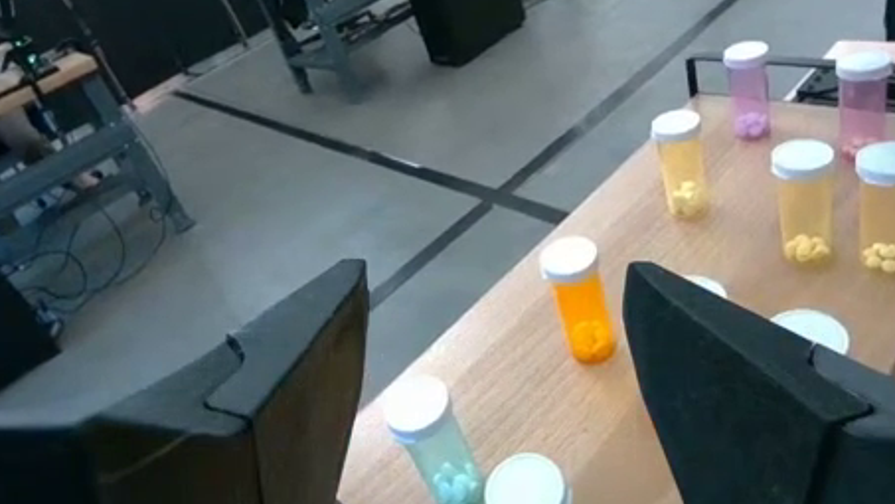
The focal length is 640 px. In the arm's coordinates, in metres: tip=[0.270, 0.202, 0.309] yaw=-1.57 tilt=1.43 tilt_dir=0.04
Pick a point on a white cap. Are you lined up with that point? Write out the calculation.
White cap: pixel (892, 163)
Going straight down, the gripper lands: below the image
Offset right in the image ≈ 0.156 m
Offset up in the image ≈ 0.159 m
Image right, in the arm's axes = (cos(yaw), sin(yaw)) = (cos(-1.57), sin(-1.57)) = (0.001, -1.000)
Image up, in the arm's axes = (-sin(yaw), cos(yaw)) = (1.000, 0.001)
Move = offset right · image right + offset up · image up = 0.156 · (0.001, -1.000) + 0.159 · (1.000, 0.001) = (0.159, -0.156) m
Target = tip + move = (0.270, 0.202) + (0.159, -0.156) = (0.429, 0.046) m
Length of the move = √(0.159² + (-0.156)²) = 0.223 m
Lined up (within 0.02 m)? 0.223 ≥ 0.02, so no
